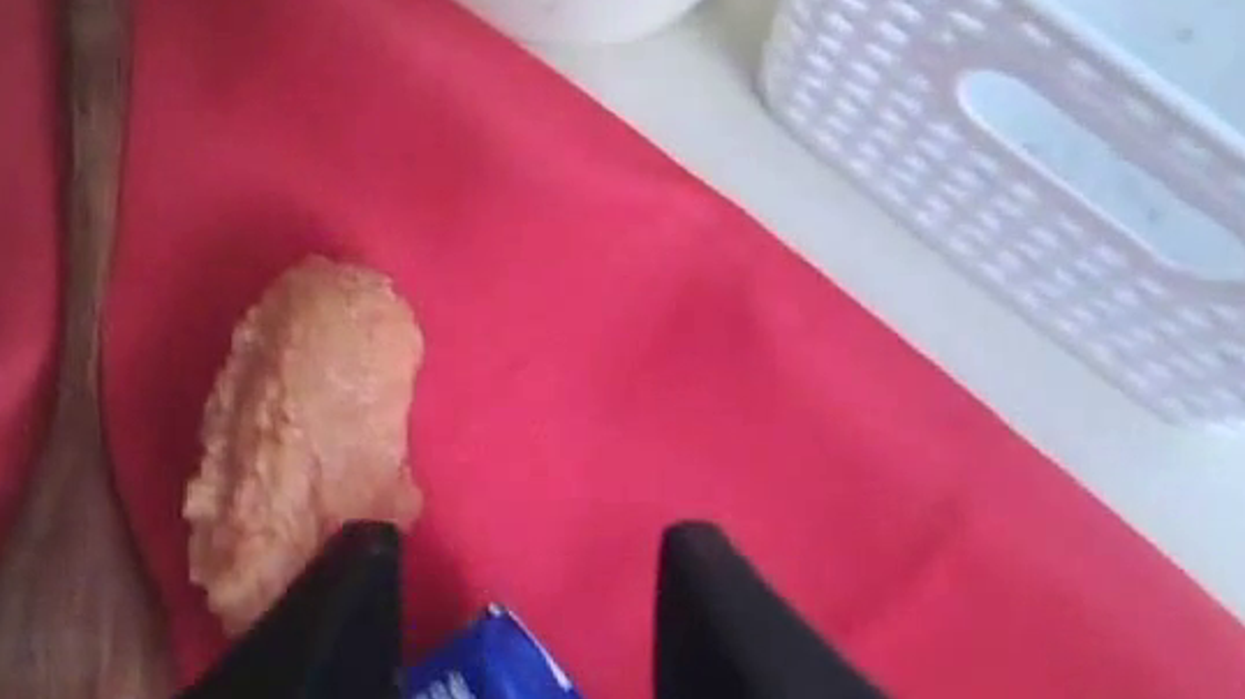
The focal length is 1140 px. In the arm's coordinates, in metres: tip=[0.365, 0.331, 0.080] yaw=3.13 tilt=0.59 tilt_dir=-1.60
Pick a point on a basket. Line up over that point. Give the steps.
Basket: at (945, 35)
Spot straight below the gripper: (499, 575)
Offset right in the image ≈ 0.072 m
Offset up in the image ≈ 0.090 m
Image right, in the arm's axes = (cos(yaw), sin(yaw)) = (cos(3.13), sin(3.13)) = (-1.000, 0.012)
Image up, in the arm's axes = (-sin(yaw), cos(yaw)) = (-0.012, -1.000)
Move = offset right · image right + offset up · image up = 0.072 · (-1.000, 0.012) + 0.090 · (-0.012, -1.000) = (-0.073, -0.089) m
Goal = tip + move = (0.365, 0.331) + (-0.073, -0.089) = (0.292, 0.242) m
Length of the move = √((-0.073)² + (-0.089)²) = 0.115 m
Lined up already (within 0.02 m)? 0.115 ≥ 0.02, so no
